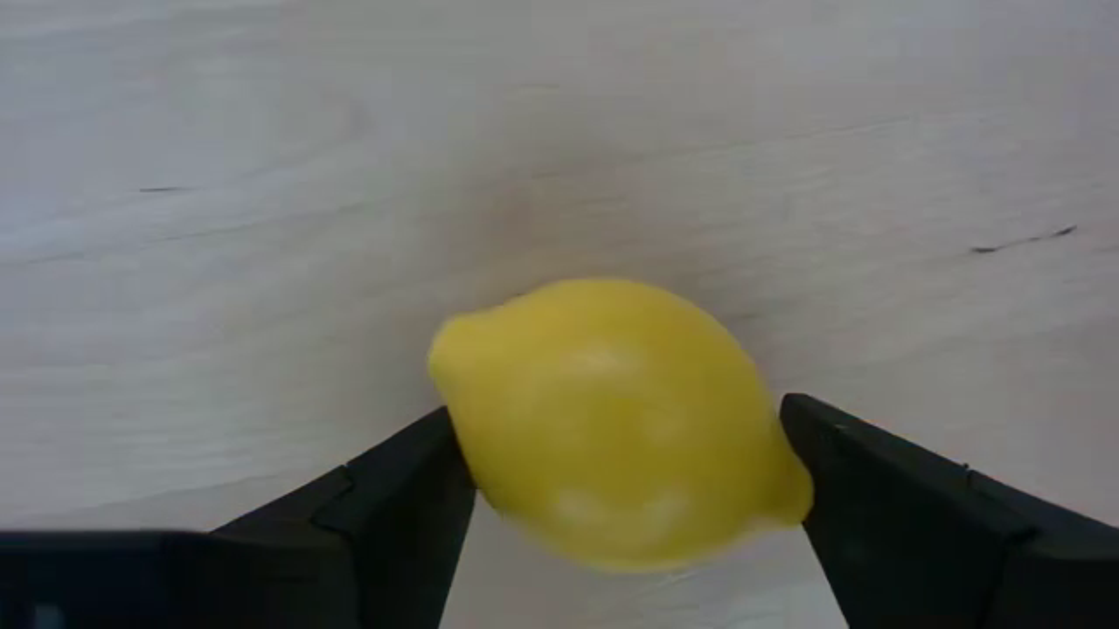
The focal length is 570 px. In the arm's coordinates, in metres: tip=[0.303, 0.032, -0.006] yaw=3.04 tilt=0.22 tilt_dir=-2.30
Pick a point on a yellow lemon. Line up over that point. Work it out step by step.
Yellow lemon: at (612, 420)
Spot straight below the gripper: (617, 418)
Gap right in the picture ≈ -0.007 m
Gap up in the picture ≈ 0.012 m
Picture right, in the arm's axes = (cos(yaw), sin(yaw)) = (cos(3.04), sin(3.04)) = (-0.995, 0.101)
Picture up, in the arm's axes = (-sin(yaw), cos(yaw)) = (-0.101, -0.995)
Move = gap right * picture right + gap up * picture up = -0.007 * (-0.995, 0.101) + 0.012 * (-0.101, -0.995) = (0.006, -0.013) m
Goal = tip + move = (0.303, 0.032) + (0.006, -0.013) = (0.309, 0.019) m
Length of the move = sqrt(0.006^2 + (-0.013)^2) = 0.014 m
Already lined up (within 0.02 m)? 0.014 < 0.02, so yes
